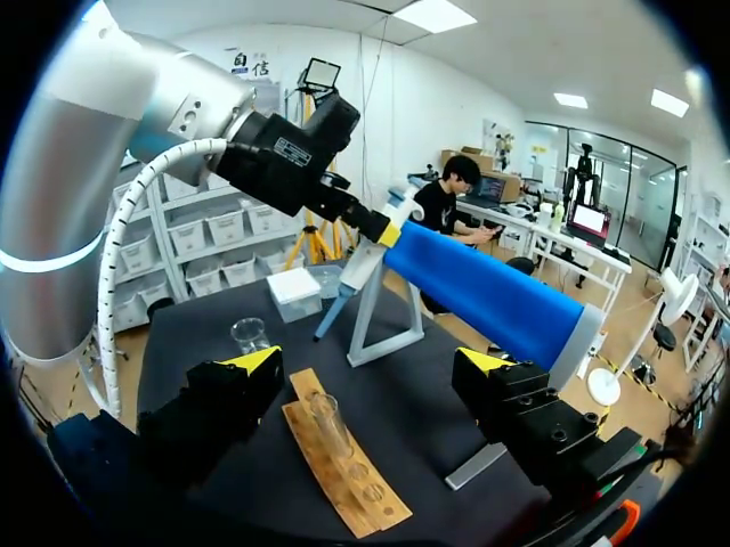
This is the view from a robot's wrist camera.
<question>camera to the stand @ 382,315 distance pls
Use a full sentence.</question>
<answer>Relative to the camera, the stand @ 382,315 sits at a depth of 556 mm.</answer>
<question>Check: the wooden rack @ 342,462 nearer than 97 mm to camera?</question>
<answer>No.</answer>
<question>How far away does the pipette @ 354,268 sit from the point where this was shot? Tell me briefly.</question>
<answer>The scene depth at the pipette @ 354,268 is 269 mm.</answer>
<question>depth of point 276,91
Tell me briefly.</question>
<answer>Point 276,91 has a depth from the camera of 1681 mm.</answer>
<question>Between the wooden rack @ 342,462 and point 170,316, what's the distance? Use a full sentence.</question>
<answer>The real-world distance between the wooden rack @ 342,462 and point 170,316 is approximately 629 mm.</answer>
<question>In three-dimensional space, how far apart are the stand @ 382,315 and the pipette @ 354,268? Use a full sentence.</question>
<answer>The 3D distance between the stand @ 382,315 and the pipette @ 354,268 comes to 312 mm.</answer>
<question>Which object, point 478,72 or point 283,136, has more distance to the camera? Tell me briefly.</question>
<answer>For point 478,72 versus point 283,136, the deeper object is point 478,72.</answer>
